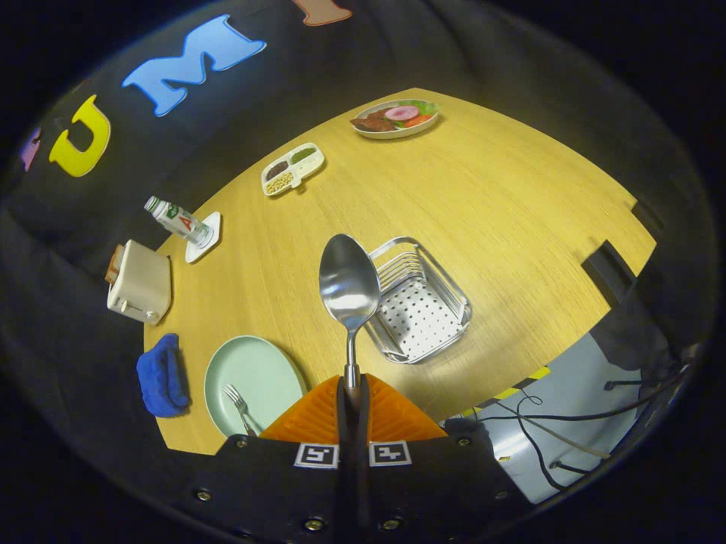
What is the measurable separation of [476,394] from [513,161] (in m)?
0.382

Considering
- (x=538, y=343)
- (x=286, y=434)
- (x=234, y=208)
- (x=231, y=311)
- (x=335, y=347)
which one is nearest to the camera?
(x=286, y=434)

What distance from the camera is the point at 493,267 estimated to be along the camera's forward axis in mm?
254

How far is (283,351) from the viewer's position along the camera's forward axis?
1.002ft

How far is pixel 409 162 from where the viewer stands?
0.386m

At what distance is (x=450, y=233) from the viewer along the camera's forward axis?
29.5 cm

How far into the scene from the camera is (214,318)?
38.9cm

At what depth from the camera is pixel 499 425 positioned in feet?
2.116

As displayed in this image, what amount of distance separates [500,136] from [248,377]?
62.9 cm

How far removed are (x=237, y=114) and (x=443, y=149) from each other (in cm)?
53.5

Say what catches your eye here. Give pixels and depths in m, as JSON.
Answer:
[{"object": "plate", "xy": [254, 374], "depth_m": 0.298}, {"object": "spoon", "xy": [349, 287], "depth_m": 0.150}, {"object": "table", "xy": [507, 204], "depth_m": 0.281}]

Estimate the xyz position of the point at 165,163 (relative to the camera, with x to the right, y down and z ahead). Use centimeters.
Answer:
(-55.1, -36.5, 46.8)

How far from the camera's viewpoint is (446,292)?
0.785 feet

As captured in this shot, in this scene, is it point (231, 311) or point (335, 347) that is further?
point (231, 311)

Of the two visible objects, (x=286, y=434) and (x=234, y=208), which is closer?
(x=286, y=434)

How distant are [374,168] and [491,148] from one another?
0.217m

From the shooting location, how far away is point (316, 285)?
33.5cm

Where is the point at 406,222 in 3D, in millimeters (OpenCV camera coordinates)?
(59, -77, 327)
